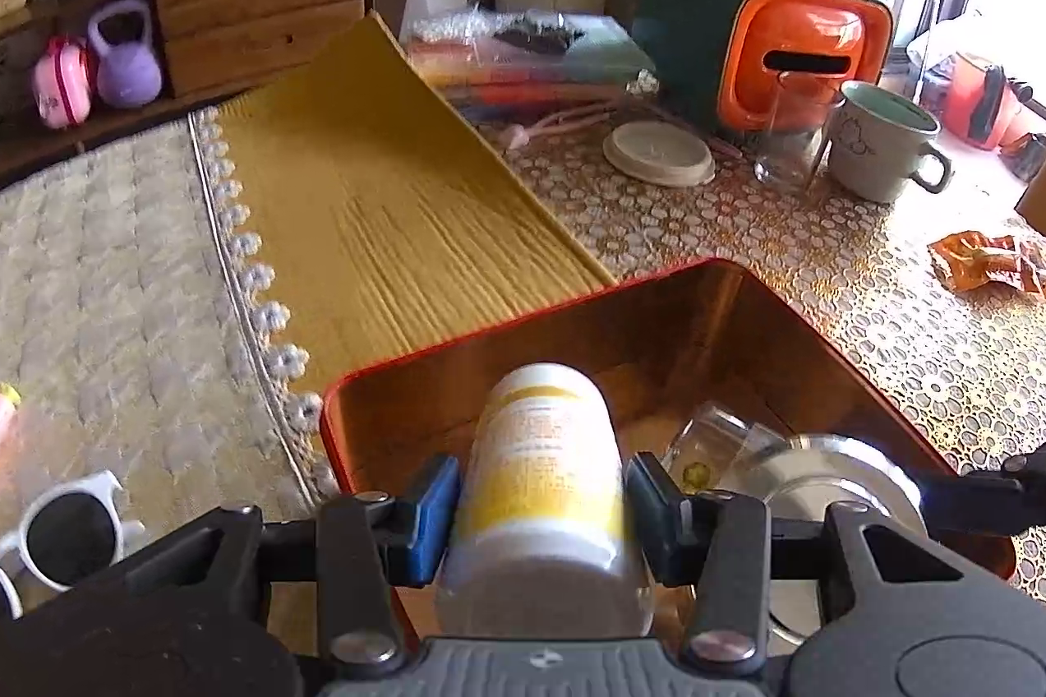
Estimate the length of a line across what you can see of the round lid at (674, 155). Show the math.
True span: about 8.3 cm
Edges: (603, 143), (714, 163)
Span in the image = sqrt((714 - 603)^2 + (163 - 143)^2) = 113 px
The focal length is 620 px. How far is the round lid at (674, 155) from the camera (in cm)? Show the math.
Distance = focal length * true span / span in the image = 620 * 8.3 / 113 = 45.5 cm
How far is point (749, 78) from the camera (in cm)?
42.1
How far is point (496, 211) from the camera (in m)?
0.373
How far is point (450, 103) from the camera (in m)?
0.445
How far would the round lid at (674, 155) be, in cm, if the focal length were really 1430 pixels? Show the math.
Distance = focal length * true span / span in the image = 1430 * 8.3 / 113 = 105.0 cm
